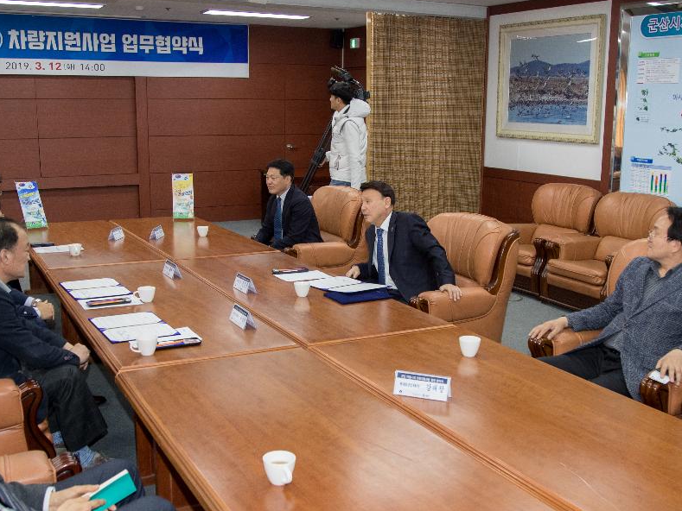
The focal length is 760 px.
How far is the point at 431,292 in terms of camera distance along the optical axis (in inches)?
166

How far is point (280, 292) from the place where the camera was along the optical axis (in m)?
3.90

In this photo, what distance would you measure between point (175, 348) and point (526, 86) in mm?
6146

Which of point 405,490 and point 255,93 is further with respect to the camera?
point 255,93

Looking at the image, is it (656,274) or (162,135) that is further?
(162,135)

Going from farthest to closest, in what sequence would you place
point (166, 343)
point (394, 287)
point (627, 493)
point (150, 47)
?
1. point (150, 47)
2. point (394, 287)
3. point (166, 343)
4. point (627, 493)

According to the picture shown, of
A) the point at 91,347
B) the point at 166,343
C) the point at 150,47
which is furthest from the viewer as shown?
the point at 150,47

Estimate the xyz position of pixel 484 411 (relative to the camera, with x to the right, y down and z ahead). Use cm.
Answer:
(44, 48, 234)

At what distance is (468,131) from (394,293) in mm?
5184

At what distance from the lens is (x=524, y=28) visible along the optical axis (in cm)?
805

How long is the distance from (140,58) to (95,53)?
56 centimetres

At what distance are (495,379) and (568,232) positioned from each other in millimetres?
4483

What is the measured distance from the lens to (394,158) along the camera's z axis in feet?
27.9

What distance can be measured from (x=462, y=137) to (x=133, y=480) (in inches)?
278

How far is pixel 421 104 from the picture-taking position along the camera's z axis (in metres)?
8.48

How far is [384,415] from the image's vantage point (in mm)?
2303

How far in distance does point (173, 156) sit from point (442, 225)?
6.57 metres

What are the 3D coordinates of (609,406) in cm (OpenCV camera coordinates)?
(85, 48, 239)

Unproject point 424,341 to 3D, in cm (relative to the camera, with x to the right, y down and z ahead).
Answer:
(34, 35, 309)

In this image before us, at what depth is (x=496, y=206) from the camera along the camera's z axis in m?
8.77

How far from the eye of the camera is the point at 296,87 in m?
11.1

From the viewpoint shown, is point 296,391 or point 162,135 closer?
point 296,391

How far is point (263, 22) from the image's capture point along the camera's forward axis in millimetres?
10422
